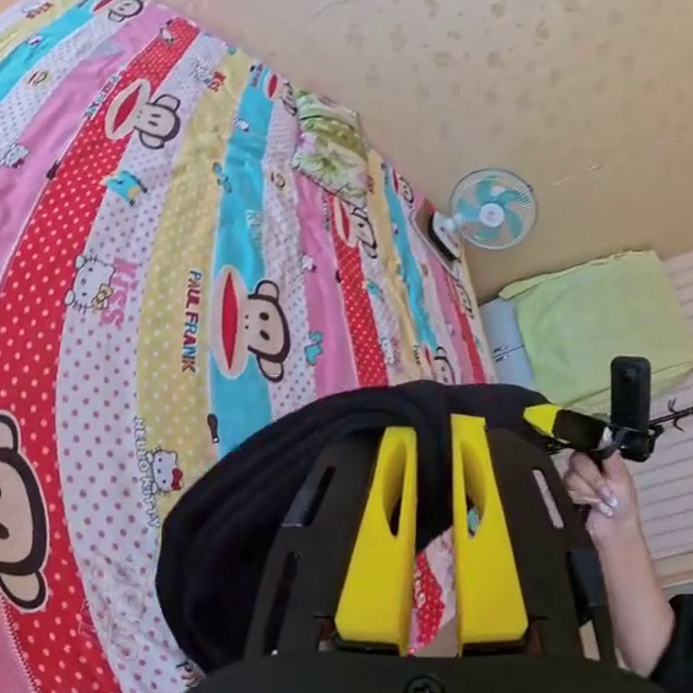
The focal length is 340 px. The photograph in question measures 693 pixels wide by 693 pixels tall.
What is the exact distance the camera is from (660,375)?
52.40 inches

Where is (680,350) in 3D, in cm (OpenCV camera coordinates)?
(175.5, -8.8, 129.1)

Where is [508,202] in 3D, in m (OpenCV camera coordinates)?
(0.547, -0.551, 1.133)

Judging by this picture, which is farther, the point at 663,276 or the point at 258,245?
the point at 663,276

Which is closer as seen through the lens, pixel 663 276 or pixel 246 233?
pixel 246 233

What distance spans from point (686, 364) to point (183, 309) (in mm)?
2153

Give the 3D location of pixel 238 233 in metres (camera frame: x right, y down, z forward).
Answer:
(-0.193, -0.199, 0.601)

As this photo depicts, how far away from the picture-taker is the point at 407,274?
1.026 metres

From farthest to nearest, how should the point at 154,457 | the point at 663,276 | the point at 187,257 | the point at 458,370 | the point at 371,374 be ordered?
the point at 663,276 > the point at 458,370 > the point at 371,374 > the point at 187,257 > the point at 154,457

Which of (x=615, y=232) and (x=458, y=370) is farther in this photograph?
(x=615, y=232)

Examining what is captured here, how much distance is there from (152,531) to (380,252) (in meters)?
0.838

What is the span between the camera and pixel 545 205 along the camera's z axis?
143.4cm

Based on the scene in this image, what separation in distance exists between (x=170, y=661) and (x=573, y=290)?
2.232 m

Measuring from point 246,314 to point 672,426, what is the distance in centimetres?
220.3

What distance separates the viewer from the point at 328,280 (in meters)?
0.745

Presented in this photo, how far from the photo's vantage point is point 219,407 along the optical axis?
1.481ft

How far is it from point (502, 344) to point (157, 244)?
6.376 feet

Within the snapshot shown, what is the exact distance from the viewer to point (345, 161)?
3.054 feet

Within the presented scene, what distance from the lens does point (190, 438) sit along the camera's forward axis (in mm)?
402

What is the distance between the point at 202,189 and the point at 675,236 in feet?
7.558

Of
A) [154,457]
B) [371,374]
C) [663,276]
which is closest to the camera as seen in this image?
[154,457]

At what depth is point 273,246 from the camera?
2.166 ft

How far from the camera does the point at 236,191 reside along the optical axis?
25.16 inches
